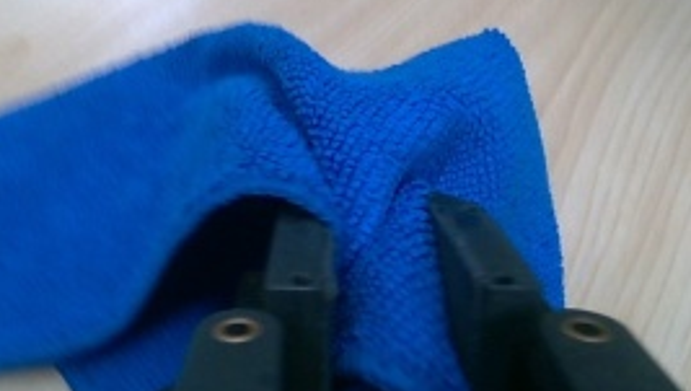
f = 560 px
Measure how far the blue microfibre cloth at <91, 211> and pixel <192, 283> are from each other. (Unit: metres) 0.046 metres.
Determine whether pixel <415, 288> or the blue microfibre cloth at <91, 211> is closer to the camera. Pixel <415, 288>.
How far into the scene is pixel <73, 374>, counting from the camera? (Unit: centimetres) 12.7 centimetres.
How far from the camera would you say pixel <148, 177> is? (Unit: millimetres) 161 millimetres.
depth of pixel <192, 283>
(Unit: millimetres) 133 millimetres.
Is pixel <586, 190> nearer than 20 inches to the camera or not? Yes.
